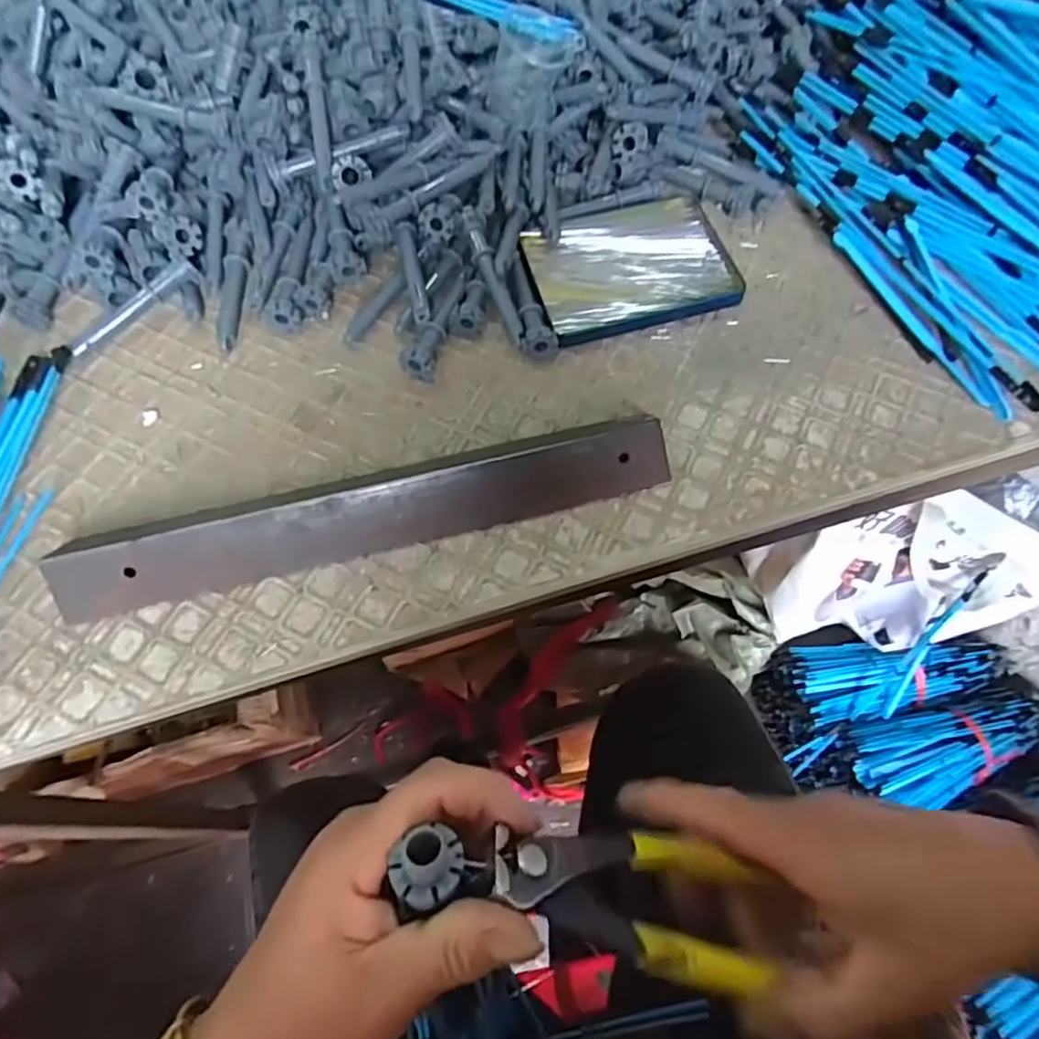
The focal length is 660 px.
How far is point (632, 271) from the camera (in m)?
0.423
